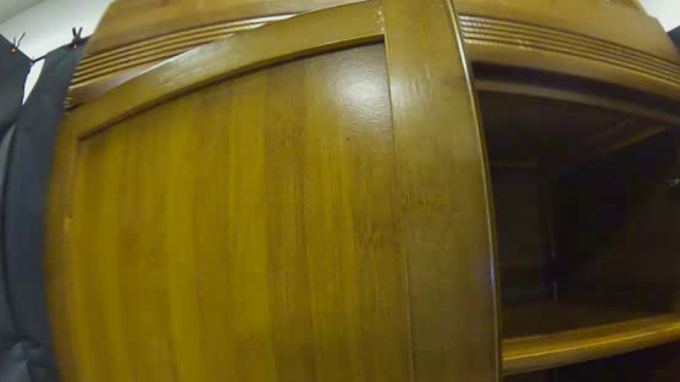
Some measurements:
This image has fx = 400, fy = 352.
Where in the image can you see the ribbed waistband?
I can't tell, because I don't see any ribbed waistband.

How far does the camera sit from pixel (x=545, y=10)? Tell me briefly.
About 27.6 cm.

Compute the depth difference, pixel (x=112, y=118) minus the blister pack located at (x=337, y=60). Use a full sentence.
I can't answer that: there isn't a blister pack in the photo.

